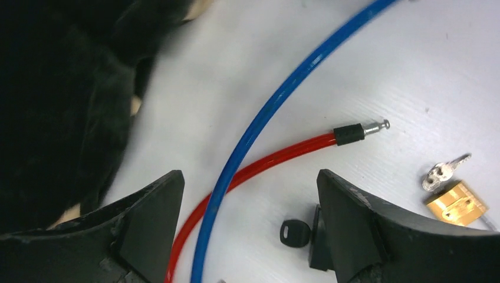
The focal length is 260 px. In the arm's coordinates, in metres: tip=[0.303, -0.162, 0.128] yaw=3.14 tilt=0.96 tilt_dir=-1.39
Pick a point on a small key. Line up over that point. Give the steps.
Small key: pixel (440, 174)
Where the gripper would land: (280, 166)
Offset right in the image ≈ 0.146 m
Offset up in the image ≈ -0.007 m
Image right, in the arm's axes = (cos(yaw), sin(yaw)) = (cos(3.14), sin(3.14)) = (-1.000, 0.002)
Image up, in the arm's axes = (-sin(yaw), cos(yaw)) = (-0.002, -1.000)
Move = offset right * image right + offset up * image up = 0.146 * (-1.000, 0.002) + (-0.007) * (-0.002, -1.000) = (-0.146, 0.007) m
New position = tip + move = (0.303, -0.162) + (-0.146, 0.007) = (0.157, -0.155) m
Distance to move = sqrt((-0.146)^2 + 0.007^2) = 0.146 m
Lined up before the move (within 0.02 m)? 0.146 >= 0.02, so no
